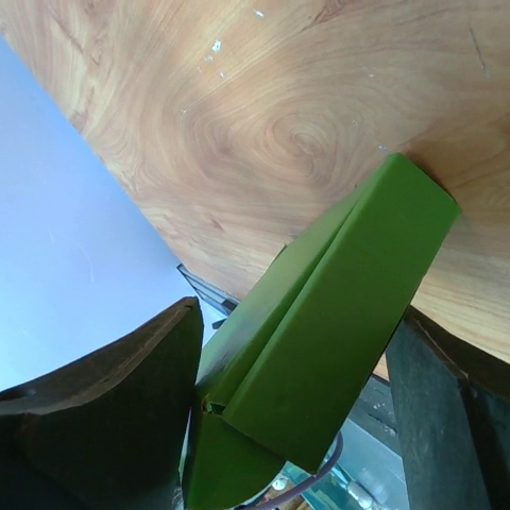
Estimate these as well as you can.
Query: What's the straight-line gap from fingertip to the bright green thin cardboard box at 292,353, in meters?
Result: 0.042 m
